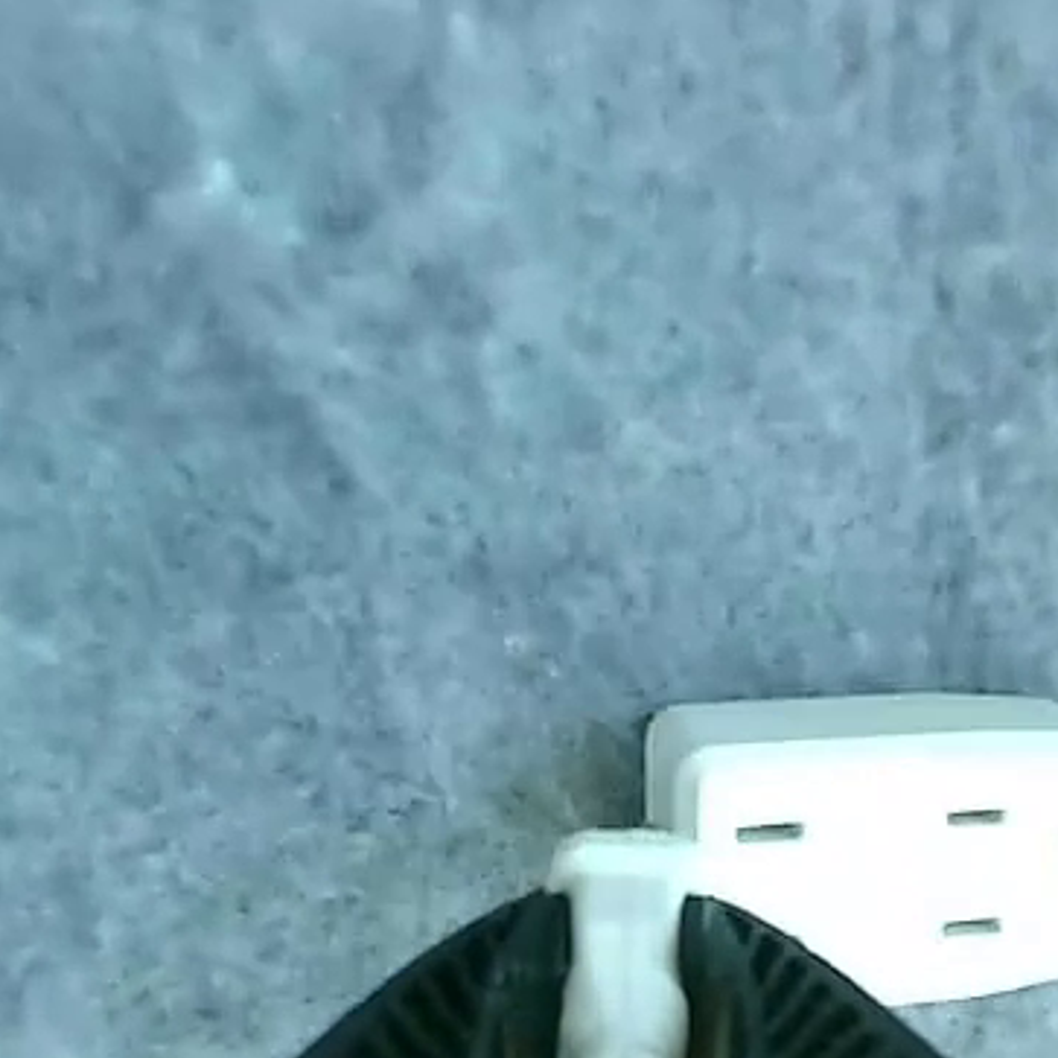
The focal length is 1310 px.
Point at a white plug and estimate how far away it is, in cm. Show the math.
Position in the image: (939, 840)
Opposite edges: (899, 698), (912, 1001)
Apparent span = sqrt((912 - 899)^2 + (1001 - 698)^2) = 303 px
Physical span ≈ 3.3 cm
Distance from the camera = focal length * physical span / apparent span = 1310 * 3.3 / 303 = 14.3 cm
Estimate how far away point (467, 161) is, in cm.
12.9
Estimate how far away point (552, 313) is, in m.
0.134
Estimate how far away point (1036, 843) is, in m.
0.141
